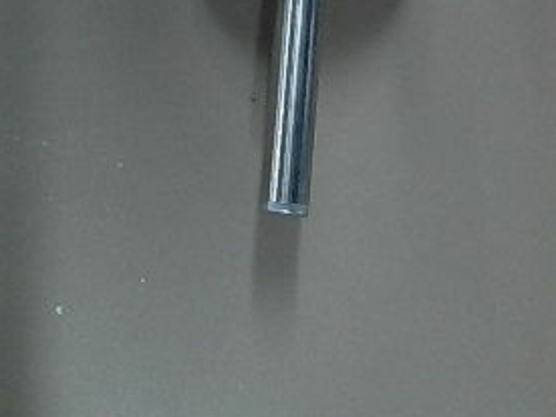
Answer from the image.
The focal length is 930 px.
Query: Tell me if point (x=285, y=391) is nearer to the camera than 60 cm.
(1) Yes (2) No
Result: (1) Yes
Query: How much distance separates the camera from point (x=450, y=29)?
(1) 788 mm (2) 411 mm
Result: (2) 411 mm
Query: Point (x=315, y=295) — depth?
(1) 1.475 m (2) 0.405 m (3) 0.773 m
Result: (2) 0.405 m
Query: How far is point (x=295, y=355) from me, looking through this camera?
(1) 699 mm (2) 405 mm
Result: (2) 405 mm
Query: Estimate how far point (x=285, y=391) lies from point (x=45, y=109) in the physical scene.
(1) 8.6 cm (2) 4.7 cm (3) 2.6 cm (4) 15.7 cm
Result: (4) 15.7 cm
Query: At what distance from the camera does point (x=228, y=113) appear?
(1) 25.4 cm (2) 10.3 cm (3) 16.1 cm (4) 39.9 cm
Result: (4) 39.9 cm
